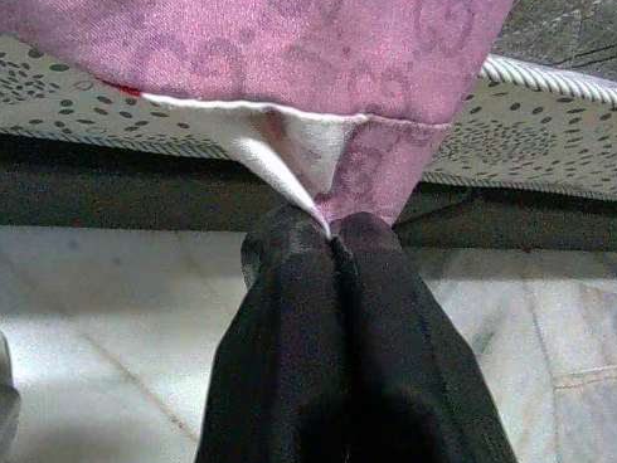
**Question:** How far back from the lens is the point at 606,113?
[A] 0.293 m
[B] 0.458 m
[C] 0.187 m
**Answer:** [A]

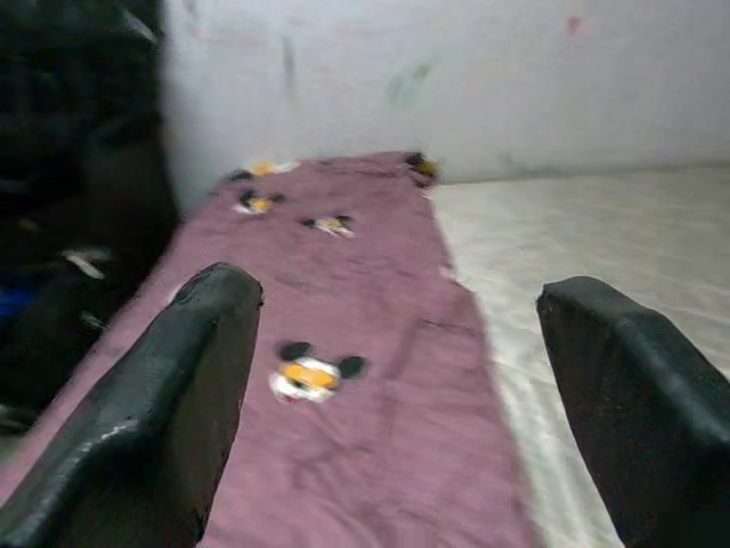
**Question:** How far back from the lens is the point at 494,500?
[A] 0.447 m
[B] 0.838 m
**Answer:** [A]

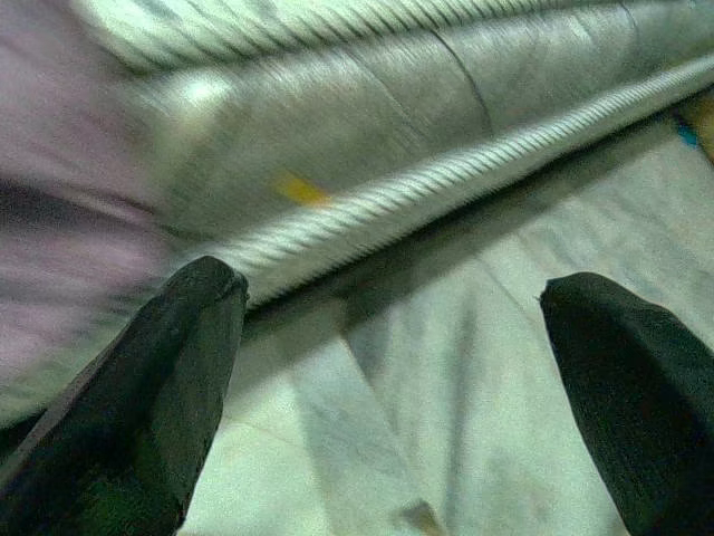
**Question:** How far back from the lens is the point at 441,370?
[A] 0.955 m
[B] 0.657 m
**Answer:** [B]

